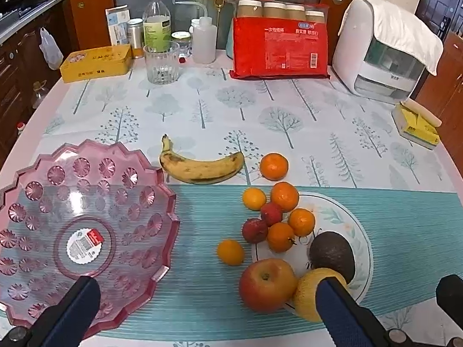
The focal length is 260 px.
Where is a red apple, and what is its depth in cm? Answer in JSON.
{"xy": [269, 280], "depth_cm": 28.0}
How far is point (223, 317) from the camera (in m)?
0.304
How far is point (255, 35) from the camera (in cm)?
50.3
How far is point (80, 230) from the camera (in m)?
0.351
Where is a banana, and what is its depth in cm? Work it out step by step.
Pixel: (184, 169)
Edge pixels: (160, 155), (237, 172)
Apparent size = √((237 - 160)² + (172 - 155)²) = 79 px
True size ≈ 12.5 cm
Depth = focal length × true size / apparent size = 260 × 12.5 / 79 = 41.1 cm
